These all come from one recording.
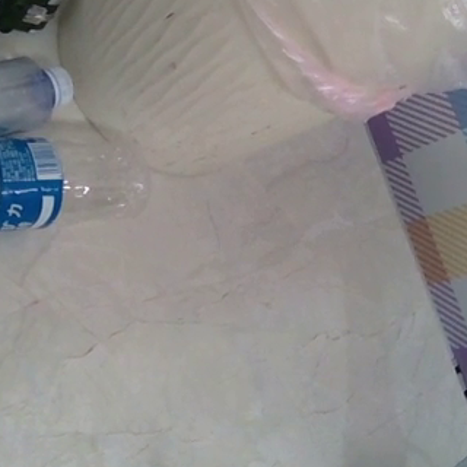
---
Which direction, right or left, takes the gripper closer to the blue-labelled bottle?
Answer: left
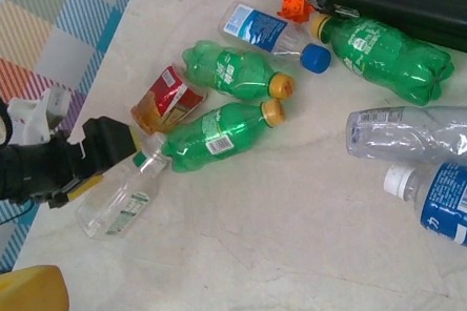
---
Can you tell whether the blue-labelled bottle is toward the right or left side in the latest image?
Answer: right
